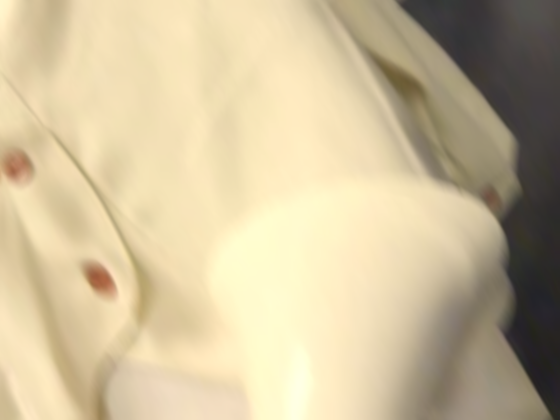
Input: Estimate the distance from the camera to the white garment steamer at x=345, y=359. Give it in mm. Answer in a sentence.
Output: Seen from the camera, the white garment steamer at x=345, y=359 lies at a depth of 103 mm.
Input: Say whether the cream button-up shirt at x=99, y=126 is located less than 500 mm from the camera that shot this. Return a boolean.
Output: true
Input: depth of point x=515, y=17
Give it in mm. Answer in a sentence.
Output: The camera depth at point x=515, y=17 is 450 mm.
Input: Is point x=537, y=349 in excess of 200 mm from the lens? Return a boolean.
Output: true
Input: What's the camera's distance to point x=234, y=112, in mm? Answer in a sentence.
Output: Point x=234, y=112 is at a depth of 188 mm.
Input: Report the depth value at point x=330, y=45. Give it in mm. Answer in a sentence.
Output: Seen from the camera, point x=330, y=45 lies at a depth of 184 mm.
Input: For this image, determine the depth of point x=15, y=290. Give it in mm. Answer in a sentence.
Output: The range from the camera to point x=15, y=290 is 189 mm.
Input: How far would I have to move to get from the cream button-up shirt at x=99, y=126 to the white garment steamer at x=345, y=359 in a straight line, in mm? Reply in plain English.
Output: Straight-line distance, the cream button-up shirt at x=99, y=126 to the white garment steamer at x=345, y=359: 160 mm.
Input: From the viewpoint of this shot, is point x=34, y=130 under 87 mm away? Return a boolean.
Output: false
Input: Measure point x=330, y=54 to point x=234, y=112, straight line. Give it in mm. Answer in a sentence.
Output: A straight line from point x=330, y=54 to point x=234, y=112 would be 50 mm long.
